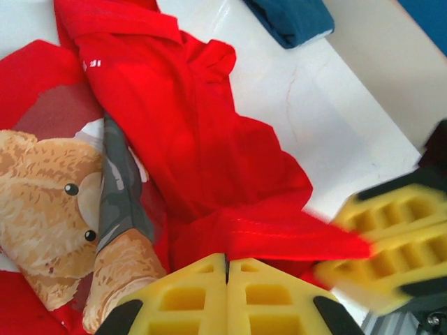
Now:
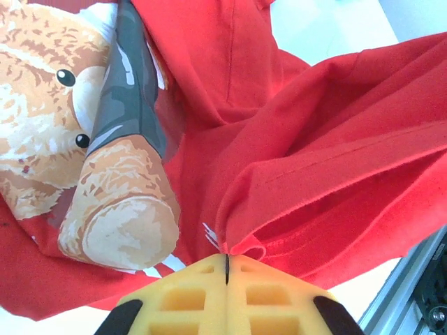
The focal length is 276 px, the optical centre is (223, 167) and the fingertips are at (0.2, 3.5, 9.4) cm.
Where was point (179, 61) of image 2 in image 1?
[155, 164]
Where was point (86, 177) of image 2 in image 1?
[99, 271]
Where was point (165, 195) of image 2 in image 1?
[158, 272]
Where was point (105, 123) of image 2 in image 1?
[106, 226]
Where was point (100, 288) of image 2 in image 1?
out of view
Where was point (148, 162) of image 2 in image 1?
[142, 249]
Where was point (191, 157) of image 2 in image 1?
[175, 237]
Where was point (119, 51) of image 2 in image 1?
[109, 163]
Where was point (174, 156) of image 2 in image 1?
[161, 237]
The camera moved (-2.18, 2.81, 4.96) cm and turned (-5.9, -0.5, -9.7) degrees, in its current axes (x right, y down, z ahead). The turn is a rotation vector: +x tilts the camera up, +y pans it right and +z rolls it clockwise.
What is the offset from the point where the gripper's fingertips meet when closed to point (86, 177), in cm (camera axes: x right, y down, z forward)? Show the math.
Match in image 1: (99, 271)
Lens distortion: small
Without the rotation = (99, 271) rotated by (5.9, 0.5, 9.7) degrees = (92, 218)
Shift in y = 218 - 177 = 41 px
Pixels from centre = 218 - 167 = 51 px
Depth = (focal length * move down - pixels from centre * move ahead) / shift = (276 * 2.81 - 51 * 4.96) / 41 = (775.56 - 252.96) / 41 = 522.6 / 41 = 12.7 cm
Right of the camera = (x - centre x) * depth / focal length = (86 - 223) * 12.7 / 276 = -6.3 cm
Down from the camera = (y - centre y) * depth / focal length = (177 - 167) * 12.7 / 276 = 0.5 cm
Offset = (right, down, depth) - fingertips = (-6.3, 0.5, 12.7) - (0.2, 3.5, 9.4) = (-6.5, -3.0, 3.3) cm
Between the fingers? no
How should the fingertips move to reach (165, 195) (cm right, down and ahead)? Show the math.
Match in image 1: (158, 272)
Lens distortion: small
Without the rotation = (158, 272) rotated by (5.9, 0.5, 9.7) degrees = (149, 229)
Shift in y = 229 - 195 = 34 px
Pixels from centre = 229 - 167 = 62 px
Depth = (focal length * move down - pixels from centre * move ahead) / shift = (276 * 2.81 - 62 * 4.96) / 34 = (775.56 - 307.52) / 34 = 468.04 / 34 = 13.8 cm
Right of the camera = (x - centre x) * depth / focal length = (165 - 223) * 13.8 / 276 = -2.9 cm
Down from the camera = (y - centre y) * depth / focal length = (195 - 167) * 13.8 / 276 = 1.4 cm
Offset = (right, down, depth) - fingertips = (-2.9, 1.4, 13.8) - (0.2, 3.5, 9.4) = (-3.1, -2.1, 4.4) cm
Between the fingers? no
